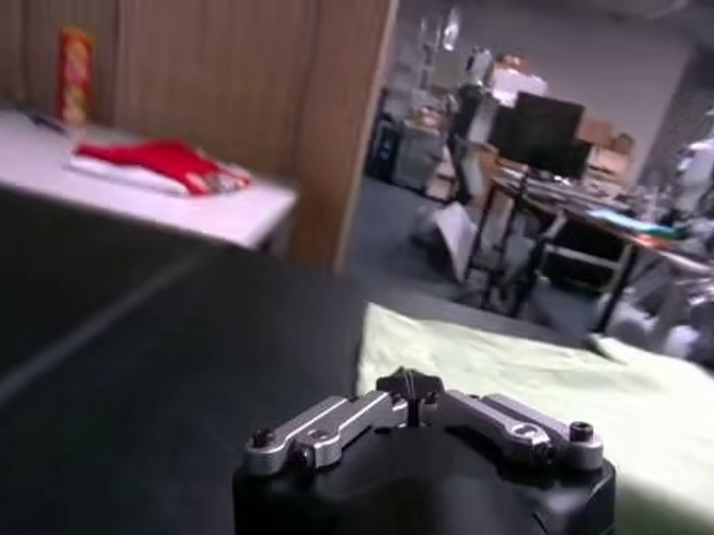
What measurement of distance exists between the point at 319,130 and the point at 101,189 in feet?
2.092

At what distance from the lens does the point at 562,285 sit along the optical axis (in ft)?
12.711

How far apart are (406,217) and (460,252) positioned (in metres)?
1.479

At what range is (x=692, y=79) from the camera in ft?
21.086

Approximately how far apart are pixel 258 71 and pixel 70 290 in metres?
1.066

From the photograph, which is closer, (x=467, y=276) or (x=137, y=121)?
(x=137, y=121)

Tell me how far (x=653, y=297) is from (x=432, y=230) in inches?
65.34

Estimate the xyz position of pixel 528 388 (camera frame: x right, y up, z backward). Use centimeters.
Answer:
(17.7, -12.5, -47.8)

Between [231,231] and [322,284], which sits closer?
[322,284]

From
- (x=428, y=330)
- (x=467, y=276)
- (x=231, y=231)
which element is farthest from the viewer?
(x=467, y=276)

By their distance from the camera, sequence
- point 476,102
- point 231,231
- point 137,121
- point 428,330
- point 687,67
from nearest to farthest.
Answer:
point 428,330 < point 231,231 < point 137,121 < point 476,102 < point 687,67

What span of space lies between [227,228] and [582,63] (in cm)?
765.0

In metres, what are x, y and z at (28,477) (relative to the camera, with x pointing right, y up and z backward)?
(-0.179, -0.115, -0.271)

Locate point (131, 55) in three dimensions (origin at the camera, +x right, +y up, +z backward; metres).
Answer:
(-0.590, 0.556, -1.294)

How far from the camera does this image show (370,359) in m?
0.468

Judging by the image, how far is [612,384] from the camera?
532mm

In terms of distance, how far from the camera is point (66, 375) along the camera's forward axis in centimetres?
35.5

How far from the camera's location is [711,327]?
116.74 inches

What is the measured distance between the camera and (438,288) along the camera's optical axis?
309.0cm

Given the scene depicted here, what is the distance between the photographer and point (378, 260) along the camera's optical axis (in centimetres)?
335.5

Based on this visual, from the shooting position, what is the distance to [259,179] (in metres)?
1.120

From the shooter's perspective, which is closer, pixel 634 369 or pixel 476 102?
pixel 634 369

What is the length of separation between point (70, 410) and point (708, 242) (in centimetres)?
300.7
